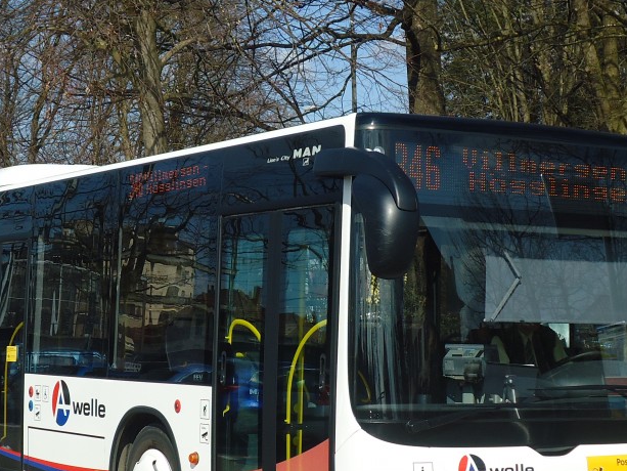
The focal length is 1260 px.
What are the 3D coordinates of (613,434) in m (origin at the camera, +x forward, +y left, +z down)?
(7.82, -1.84, 1.22)

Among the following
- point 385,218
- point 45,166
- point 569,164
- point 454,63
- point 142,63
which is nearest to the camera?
point 385,218

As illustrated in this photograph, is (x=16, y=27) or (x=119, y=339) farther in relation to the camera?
(x=16, y=27)

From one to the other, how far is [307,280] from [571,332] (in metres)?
1.64

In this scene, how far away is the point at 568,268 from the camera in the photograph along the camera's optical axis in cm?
791

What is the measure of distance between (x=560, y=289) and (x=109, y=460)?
3.78 m

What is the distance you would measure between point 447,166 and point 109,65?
1083 cm

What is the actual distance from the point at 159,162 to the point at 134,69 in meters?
8.30

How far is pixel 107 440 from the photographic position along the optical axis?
9.59 m

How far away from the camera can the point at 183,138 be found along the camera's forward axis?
61.5 ft

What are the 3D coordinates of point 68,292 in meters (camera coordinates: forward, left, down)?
(10.36, 2.03, 0.47)

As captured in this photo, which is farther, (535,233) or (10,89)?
(10,89)

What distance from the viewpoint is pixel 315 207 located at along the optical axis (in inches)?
306

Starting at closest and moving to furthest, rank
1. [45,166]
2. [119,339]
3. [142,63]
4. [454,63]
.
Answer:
[119,339] < [45,166] < [142,63] < [454,63]

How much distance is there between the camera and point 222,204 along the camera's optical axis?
28.5 ft

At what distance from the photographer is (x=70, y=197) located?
34.8 ft

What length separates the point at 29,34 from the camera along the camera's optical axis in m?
17.1

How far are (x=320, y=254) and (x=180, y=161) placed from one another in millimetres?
2017

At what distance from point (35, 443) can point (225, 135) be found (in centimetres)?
890

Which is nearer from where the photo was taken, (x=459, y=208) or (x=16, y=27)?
(x=459, y=208)

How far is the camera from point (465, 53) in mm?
18616

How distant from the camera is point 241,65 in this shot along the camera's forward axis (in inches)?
713

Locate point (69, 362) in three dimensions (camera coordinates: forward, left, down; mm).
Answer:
(10201, 1994, 1038)
